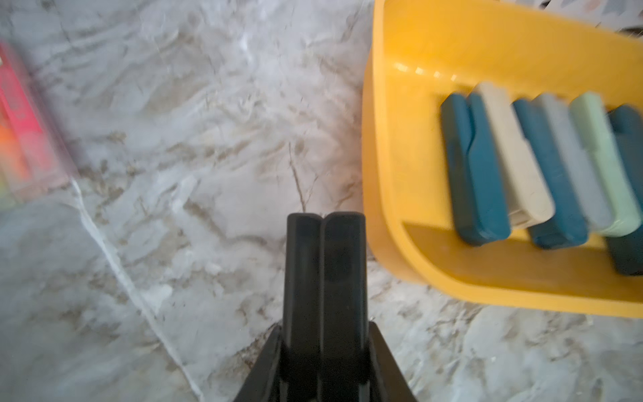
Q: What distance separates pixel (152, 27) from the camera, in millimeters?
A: 214
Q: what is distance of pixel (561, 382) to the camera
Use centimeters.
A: 17.8
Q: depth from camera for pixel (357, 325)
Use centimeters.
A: 6.9
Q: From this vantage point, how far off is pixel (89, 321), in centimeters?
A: 14.0
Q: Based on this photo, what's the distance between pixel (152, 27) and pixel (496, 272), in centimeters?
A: 37.6
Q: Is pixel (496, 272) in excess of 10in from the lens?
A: no
